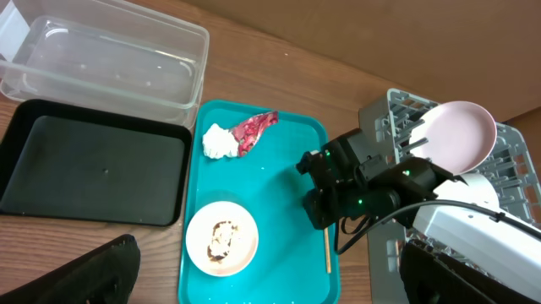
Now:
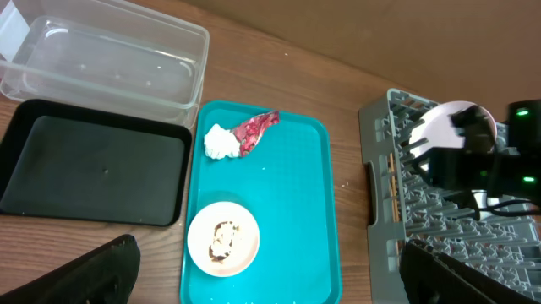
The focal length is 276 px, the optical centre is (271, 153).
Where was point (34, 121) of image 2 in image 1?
[34, 121]
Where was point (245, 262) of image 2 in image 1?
[244, 261]
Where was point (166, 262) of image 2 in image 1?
[166, 262]
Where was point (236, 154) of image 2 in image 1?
[234, 154]
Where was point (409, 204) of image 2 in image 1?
hidden
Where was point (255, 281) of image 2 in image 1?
[254, 281]
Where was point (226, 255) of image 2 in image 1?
[224, 255]
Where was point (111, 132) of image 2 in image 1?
[110, 132]
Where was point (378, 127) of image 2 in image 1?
[378, 127]
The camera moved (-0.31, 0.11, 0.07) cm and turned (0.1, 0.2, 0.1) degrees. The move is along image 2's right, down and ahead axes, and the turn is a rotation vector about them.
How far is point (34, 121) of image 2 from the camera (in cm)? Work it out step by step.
Same point in image 1: (34, 121)
Lens distortion: small
With the camera's turn undone = (34, 121) rotated by (-0.1, -0.2, -0.1) degrees = (32, 122)
Disparity in x = 32 - 34 = -2 px, too small to triangulate
Depth by eye ≈ 45.9 cm
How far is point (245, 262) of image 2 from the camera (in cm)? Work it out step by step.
Same point in image 1: (244, 261)
Lens distortion: small
With the camera's turn undone = (244, 261) rotated by (-0.1, -0.2, -0.1) degrees = (243, 262)
Disparity in x = 243 - 245 = -2 px, too small to triangulate
Depth by eye ≈ 46.5 cm
